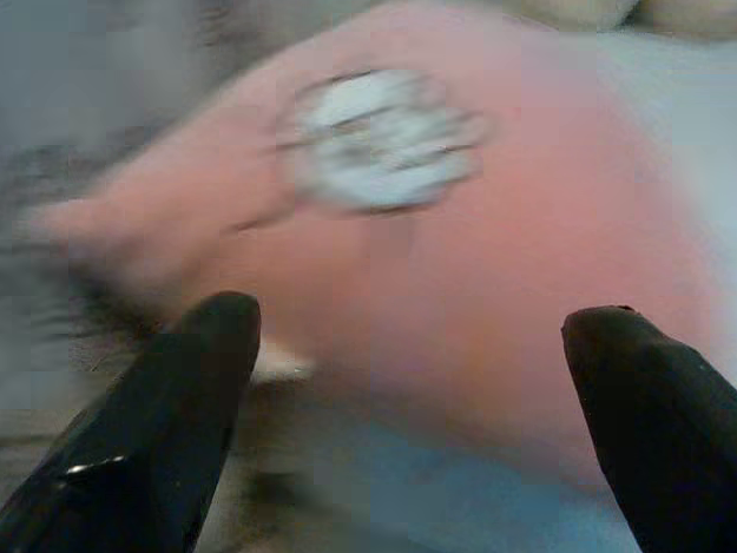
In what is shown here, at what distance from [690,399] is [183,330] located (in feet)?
0.25

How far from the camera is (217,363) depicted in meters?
0.08

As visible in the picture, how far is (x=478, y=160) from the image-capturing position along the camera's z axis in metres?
0.21

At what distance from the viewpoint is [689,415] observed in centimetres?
6.3

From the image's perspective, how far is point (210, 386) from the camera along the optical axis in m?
0.07

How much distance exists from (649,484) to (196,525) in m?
0.07

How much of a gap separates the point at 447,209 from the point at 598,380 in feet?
0.40

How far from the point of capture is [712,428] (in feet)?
0.20

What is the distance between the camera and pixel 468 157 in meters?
0.21

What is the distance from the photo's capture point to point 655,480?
0.229 feet

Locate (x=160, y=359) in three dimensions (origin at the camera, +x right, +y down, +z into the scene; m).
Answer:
(-0.031, 0.012, 0.071)

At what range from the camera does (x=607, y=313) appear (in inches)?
3.58

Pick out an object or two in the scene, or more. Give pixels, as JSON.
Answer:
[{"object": "pillow", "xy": [465, 264]}]

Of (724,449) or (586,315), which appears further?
(586,315)

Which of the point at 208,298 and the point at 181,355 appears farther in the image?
the point at 208,298

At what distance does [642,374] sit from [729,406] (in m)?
0.01

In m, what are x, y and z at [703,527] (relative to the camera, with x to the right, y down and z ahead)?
(0.043, 0.032, 0.061)
